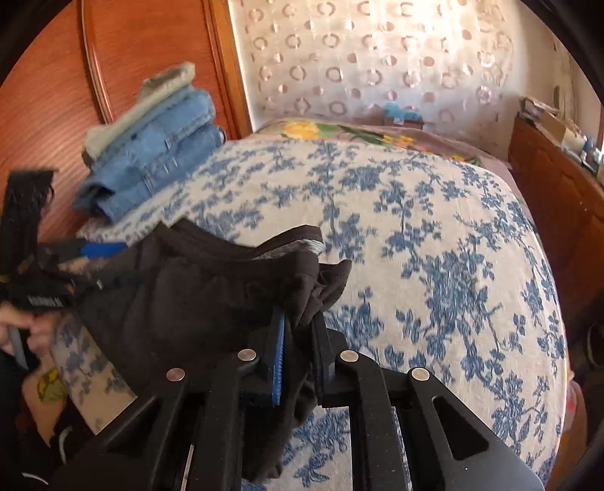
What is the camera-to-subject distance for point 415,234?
7.52 inches

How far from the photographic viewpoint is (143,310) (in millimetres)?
142

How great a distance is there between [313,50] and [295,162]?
1873 mm

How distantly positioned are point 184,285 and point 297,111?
217.2cm

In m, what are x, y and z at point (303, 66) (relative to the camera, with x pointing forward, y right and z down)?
(1.530, 0.065, -1.571)

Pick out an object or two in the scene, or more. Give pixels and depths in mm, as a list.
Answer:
- pants (211, 302): 143 mm

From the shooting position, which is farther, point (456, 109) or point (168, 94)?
point (456, 109)

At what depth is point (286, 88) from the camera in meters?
1.741

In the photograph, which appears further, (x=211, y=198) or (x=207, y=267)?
(x=211, y=198)

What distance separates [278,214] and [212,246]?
80 millimetres

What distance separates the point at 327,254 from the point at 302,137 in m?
1.086

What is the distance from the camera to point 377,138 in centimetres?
102.7

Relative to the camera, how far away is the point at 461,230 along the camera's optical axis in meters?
0.186

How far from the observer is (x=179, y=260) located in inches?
6.72

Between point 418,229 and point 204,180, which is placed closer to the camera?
point 418,229

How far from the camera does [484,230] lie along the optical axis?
0.597 ft

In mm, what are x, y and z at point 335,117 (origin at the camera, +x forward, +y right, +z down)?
(1794, 349, -1169)

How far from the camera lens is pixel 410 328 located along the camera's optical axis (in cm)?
13.4
